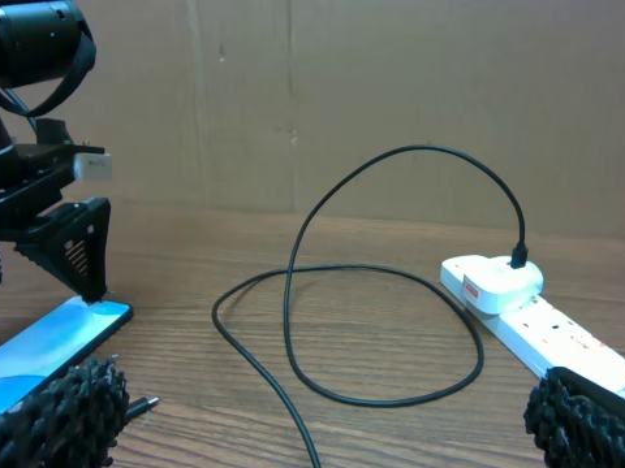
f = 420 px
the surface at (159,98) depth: 0.631 metres
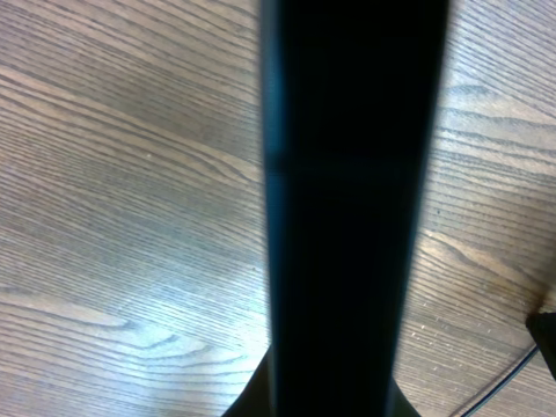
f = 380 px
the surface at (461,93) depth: 0.277 metres
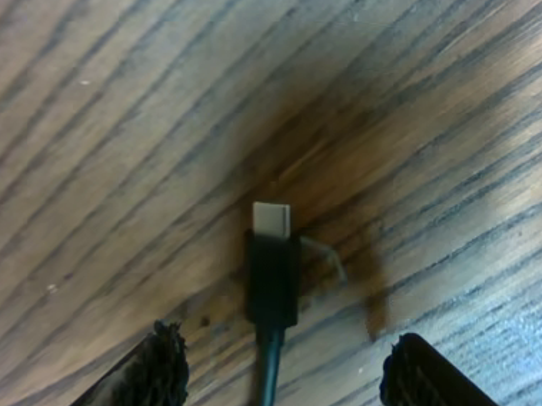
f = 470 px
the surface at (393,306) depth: 0.104 metres
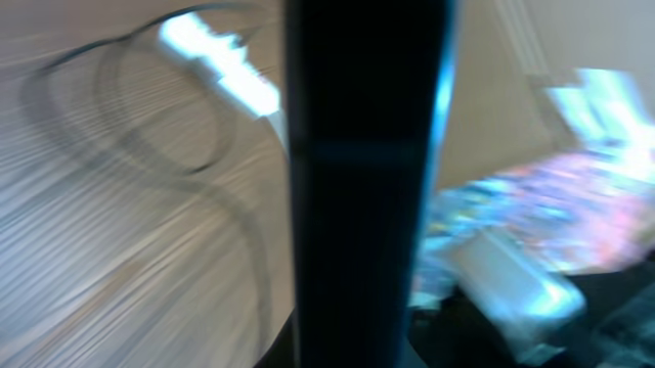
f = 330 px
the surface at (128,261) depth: 0.360 metres
